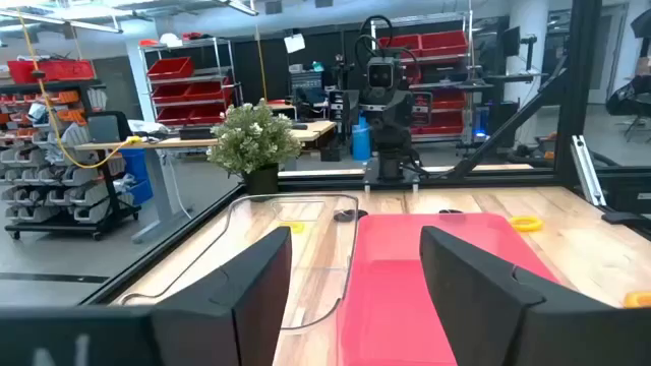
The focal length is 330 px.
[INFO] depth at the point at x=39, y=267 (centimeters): 246
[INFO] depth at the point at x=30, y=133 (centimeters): 261
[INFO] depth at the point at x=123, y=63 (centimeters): 467
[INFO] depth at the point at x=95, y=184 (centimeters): 284
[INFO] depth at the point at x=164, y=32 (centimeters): 462
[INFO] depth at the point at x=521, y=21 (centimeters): 373
